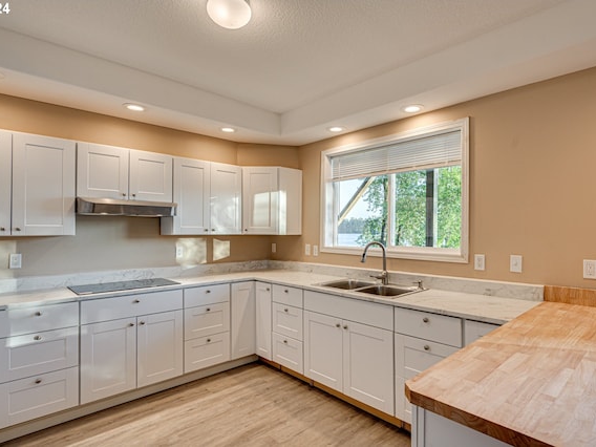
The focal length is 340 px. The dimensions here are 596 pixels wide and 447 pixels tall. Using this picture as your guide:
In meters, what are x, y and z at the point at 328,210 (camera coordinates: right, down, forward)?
(0.34, -0.14, 3.79)

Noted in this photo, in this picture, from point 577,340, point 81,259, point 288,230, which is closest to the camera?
point 577,340

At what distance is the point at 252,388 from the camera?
2959 millimetres

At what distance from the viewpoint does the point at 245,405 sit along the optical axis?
2679 mm

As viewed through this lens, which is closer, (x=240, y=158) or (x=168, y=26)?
(x=168, y=26)

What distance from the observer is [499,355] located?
4.24ft

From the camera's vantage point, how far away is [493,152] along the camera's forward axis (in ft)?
8.21

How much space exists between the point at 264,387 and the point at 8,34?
3.14 m

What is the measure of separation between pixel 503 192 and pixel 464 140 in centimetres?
50

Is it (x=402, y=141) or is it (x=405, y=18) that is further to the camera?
(x=402, y=141)

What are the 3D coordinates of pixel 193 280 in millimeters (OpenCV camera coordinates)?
(-990, 543, 3248)

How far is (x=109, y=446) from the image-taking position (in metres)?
2.17

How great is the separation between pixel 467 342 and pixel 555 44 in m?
1.74

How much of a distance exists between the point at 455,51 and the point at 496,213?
3.81 ft

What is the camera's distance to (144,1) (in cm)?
188

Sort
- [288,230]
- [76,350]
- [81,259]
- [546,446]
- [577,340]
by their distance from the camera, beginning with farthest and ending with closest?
[288,230] > [81,259] > [76,350] > [577,340] > [546,446]

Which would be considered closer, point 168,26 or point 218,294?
point 168,26

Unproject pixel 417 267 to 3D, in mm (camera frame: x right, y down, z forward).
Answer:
(1019, 374, 2934)

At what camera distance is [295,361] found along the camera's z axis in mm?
3054

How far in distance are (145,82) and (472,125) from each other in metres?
2.58

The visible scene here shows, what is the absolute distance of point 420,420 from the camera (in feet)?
3.41

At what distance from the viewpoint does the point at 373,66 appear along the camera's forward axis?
2.62 metres

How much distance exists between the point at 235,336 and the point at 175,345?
1.94 ft
